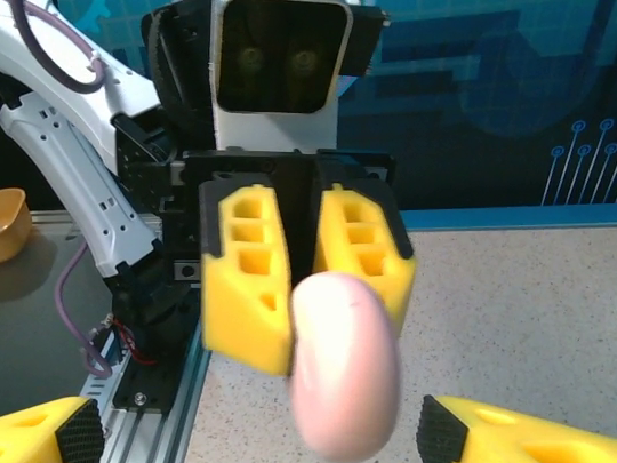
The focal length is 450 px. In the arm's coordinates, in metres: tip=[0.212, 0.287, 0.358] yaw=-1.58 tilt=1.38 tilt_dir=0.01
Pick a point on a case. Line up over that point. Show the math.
Case: at (343, 364)
Where the gripper would land: below the image
Gap right in the image ≈ 0.019 m
Gap up in the image ≈ 0.012 m
Image right, in the arm's axes = (cos(yaw), sin(yaw)) = (cos(-1.58), sin(-1.58)) = (-0.009, -1.000)
Image up, in the arm's axes = (-sin(yaw), cos(yaw)) = (1.000, -0.009)
Move = gap right * image right + gap up * image up = 0.019 * (-0.009, -1.000) + 0.012 * (1.000, -0.009) = (0.012, -0.019) m
New position = tip + move = (0.212, 0.287) + (0.012, -0.019) = (0.224, 0.268) m
Distance to move = sqrt(0.012^2 + (-0.019)^2) = 0.022 m
Lined up before the move (within 0.02 m)? 0.022 >= 0.02, so no
